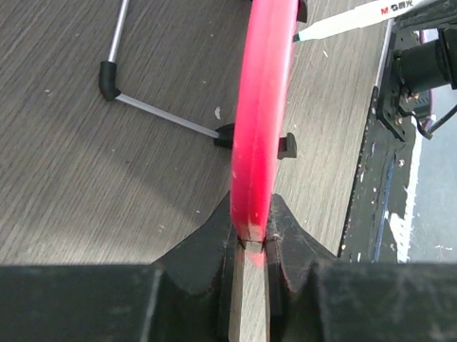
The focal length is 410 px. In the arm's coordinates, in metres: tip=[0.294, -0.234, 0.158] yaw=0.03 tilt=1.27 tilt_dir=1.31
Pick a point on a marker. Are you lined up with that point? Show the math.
Marker: pixel (402, 2)
Where the gripper would land if lowered straight down: (97, 228)
Offset right in the image ≈ 0.061 m
Offset up in the image ≈ 0.094 m
Image right, in the arm's axes = (cos(yaw), sin(yaw)) = (cos(0.03), sin(0.03)) = (1.000, 0.030)
Image up, in the arm's axes = (-sin(yaw), cos(yaw)) = (-0.030, 1.000)
Move = offset right · image right + offset up · image up = 0.061 · (1.000, 0.030) + 0.094 · (-0.030, 1.000) = (0.058, 0.096) m
New position = tip + move = (0.294, -0.234) + (0.058, 0.096) = (0.352, -0.138) m
Distance to move = √(0.058² + 0.096²) = 0.112 m
Lined up (within 0.02 m)? 0.112 ≥ 0.02, so no
